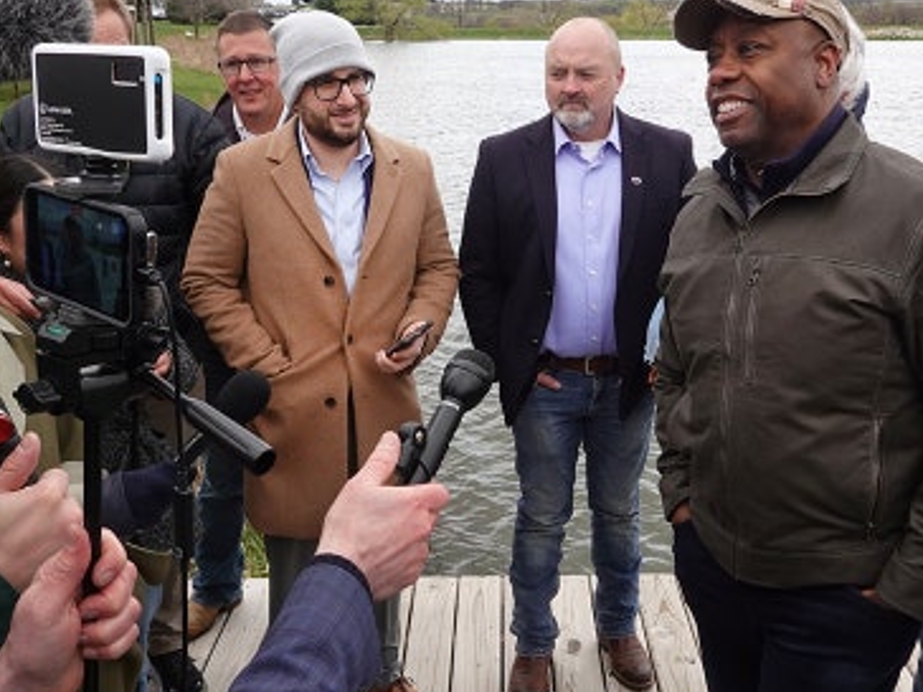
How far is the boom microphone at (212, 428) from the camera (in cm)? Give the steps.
Opposite edges: (150, 388), (271, 388)
Actual size across the line of sight: about 15.4 cm
Size in the image = 271 - 150 = 121 px
Focal length: about 1100 px
Distance = focal length * actual size / size in the image = 1100 * 15.4 / 121 = 140.0 cm
